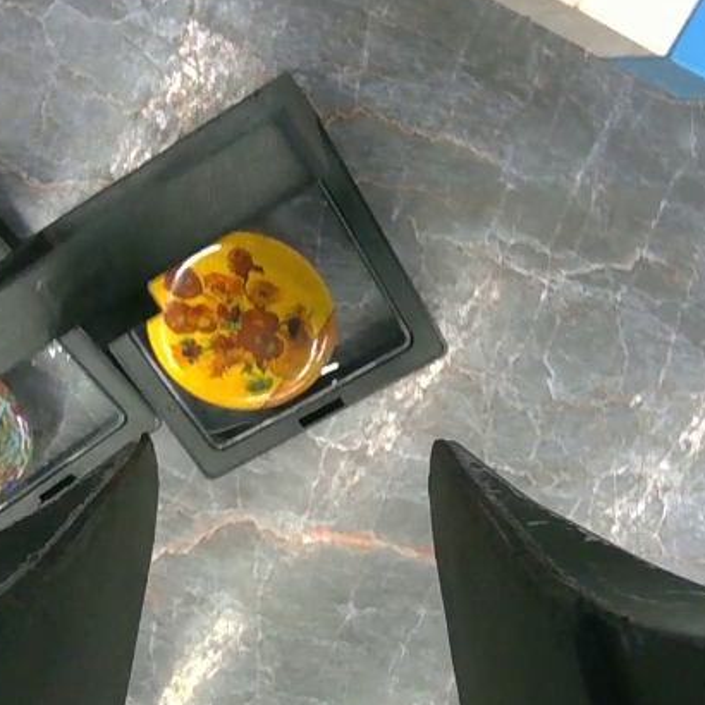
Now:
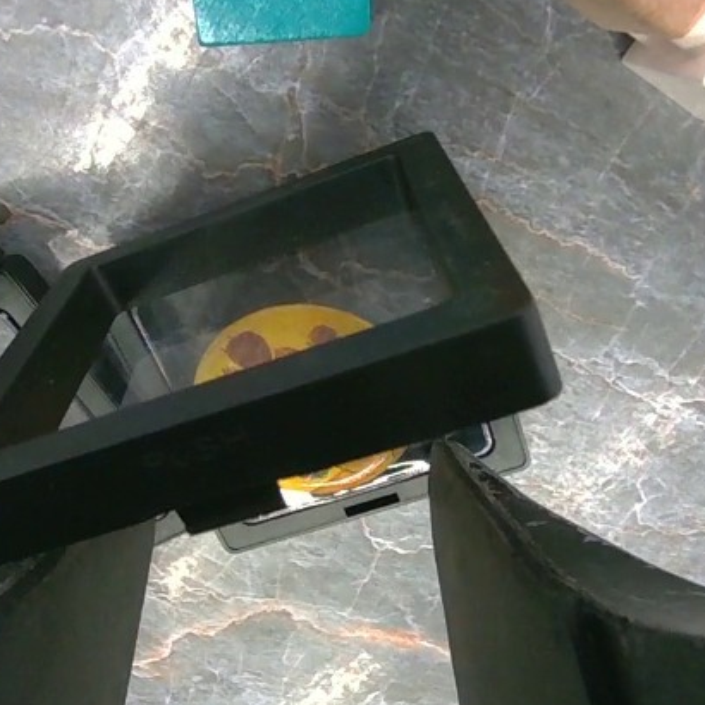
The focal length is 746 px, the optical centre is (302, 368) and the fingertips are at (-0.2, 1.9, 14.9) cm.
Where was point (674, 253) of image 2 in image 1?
[530, 137]
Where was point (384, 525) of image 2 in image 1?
[326, 425]
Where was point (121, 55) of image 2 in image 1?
[46, 18]
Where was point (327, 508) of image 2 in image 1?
[283, 423]
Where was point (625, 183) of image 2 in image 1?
[475, 79]
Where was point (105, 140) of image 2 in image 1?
[40, 91]
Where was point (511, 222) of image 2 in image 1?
[385, 124]
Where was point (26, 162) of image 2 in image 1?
out of view
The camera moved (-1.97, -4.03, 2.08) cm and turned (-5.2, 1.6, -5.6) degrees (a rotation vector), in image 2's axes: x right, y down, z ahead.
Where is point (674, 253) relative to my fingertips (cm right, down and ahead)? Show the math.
Same point in image 1: (530, 137)
Lens distortion: small
With the camera's turn undone = (530, 137) rotated by (5.2, -1.6, 5.6) degrees = (539, 86)
Parallax in y = 86 - 253 = -167 px
Pixels from centre = 86 - 368 = -282 px
Depth = (focal length * move down - pixels from centre * move ahead) / parallax = (746 * (-4.03) - (-282) * 2.08) / (-167) = (-3006.38 - (-586.56)) / (-167) = -2419.82 / (-167) = 14.5 cm
Right of the camera = (x - centre x) * depth / focal length = (674 - 302) * 14.5 / 746 = 7.2 cm
Down from the camera = (y - centre y) * depth / focal length = (253 - 368) * 14.5 / 746 = -2.2 cm
From the fingertips = (right, down, depth) - fingertips = (7.2, -2.2, 14.5) - (-0.2, 1.9, 14.9) = (7.4, -4.1, -0.4) cm
Between the fingers? no
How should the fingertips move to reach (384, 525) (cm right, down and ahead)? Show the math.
Same point in image 1: (326, 425)
Lens distortion: small
With the camera's turn undone = (326, 425) rotated by (5.2, -1.6, 5.6) degrees = (303, 358)
Parallax in y = 358 - 525 = -167 px
Pixels from centre = 358 - 368 = -10 px
Depth = (focal length * move down - pixels from centre * move ahead) / parallax = (746 * (-4.03) - (-10) * 2.08) / (-167) = (-3006.38 - (-20.8)) / (-167) = -2985.58 / (-167) = 17.9 cm
Right of the camera = (x - centre x) * depth / focal length = (384 - 302) * 17.9 / 746 = 2.0 cm
Down from the camera = (y - centre y) * depth / focal length = (525 - 368) * 17.9 / 746 = 3.8 cm
From the fingertips = (right, down, depth) - fingertips = (2.0, 3.8, 17.9) - (-0.2, 1.9, 14.9) = (2.2, 1.9, 3.0) cm
Between the fingers? no
